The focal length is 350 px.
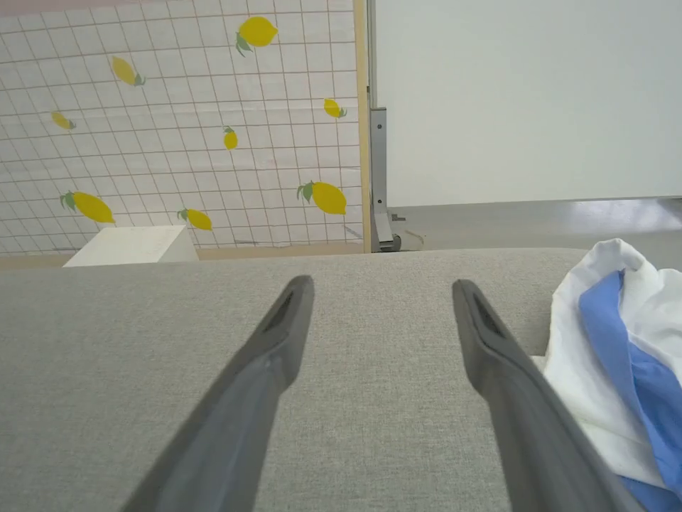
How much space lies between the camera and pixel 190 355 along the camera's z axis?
28.6cm

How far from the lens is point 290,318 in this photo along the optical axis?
0.093 metres

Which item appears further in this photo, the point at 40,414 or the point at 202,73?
the point at 202,73

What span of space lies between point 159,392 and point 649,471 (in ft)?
1.031

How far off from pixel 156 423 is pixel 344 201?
69.8cm

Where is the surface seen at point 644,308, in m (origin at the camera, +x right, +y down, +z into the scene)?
(0.220, 0.038, 0.234)

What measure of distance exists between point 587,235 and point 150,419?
1187mm

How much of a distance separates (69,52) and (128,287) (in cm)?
63.7

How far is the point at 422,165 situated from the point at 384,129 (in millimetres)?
154

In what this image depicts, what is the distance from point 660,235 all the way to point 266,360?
1358 millimetres

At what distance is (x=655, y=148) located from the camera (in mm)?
922

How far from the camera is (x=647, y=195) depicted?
1.005 m

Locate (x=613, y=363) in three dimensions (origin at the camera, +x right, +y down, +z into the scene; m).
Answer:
(0.171, 0.068, 0.205)

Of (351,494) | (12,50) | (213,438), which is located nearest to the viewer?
(213,438)

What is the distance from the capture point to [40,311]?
0.349m

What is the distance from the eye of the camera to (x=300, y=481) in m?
0.202

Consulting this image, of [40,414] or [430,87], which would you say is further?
[430,87]

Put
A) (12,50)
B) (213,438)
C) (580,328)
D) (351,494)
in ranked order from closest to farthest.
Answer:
(213,438)
(351,494)
(580,328)
(12,50)

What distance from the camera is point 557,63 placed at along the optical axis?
81.9 cm

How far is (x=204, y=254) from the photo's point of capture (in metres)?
0.992

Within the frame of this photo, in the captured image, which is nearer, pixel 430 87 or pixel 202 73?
pixel 202 73

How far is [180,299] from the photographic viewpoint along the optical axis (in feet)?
1.143

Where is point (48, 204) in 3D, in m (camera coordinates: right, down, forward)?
(-0.732, -0.130, 0.924)
